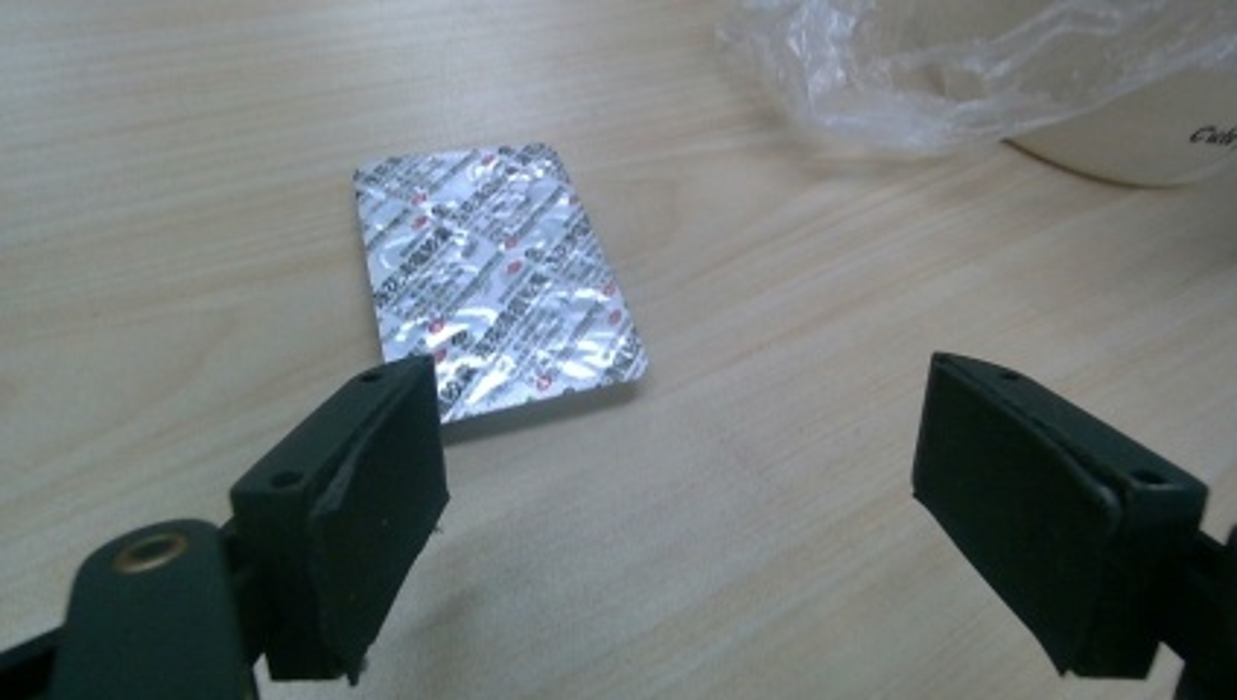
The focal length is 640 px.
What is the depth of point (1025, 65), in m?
0.193
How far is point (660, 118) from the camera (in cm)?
21.5
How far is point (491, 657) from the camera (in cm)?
11.6
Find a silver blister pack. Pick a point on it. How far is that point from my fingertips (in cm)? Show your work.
Where the fingertips would meet: pixel (672, 392), depth ≈ 11.4 cm
Silver blister pack: pixel (491, 278), depth ≈ 15.6 cm
Ahead = object depth - fingertip depth = 15.6 - 11.4 = 4.2 cm
Right of the fingertips ≈ -4.1 cm
Down from the fingertips ≈ -2.5 cm
Straight-line distance = √(ahead² + right² + down²) = √(4.2² + (-4.1)² + (-2.5)²) = 6.4 cm
